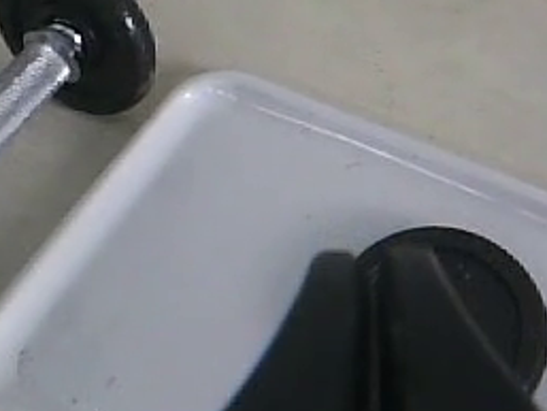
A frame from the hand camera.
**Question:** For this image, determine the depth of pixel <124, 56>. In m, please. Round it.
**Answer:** Around 0.50 m

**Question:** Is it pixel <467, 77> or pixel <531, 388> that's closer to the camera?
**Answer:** Pixel <531, 388>

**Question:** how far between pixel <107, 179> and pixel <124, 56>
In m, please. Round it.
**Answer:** Around 0.06 m

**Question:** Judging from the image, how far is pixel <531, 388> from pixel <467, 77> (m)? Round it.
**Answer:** Around 0.18 m

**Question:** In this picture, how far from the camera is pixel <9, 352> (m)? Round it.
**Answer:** Around 0.49 m

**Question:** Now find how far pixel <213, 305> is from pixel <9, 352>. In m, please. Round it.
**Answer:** Around 0.09 m

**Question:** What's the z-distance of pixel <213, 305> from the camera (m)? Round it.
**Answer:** Around 0.49 m

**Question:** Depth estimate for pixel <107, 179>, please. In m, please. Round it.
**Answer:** Around 0.52 m

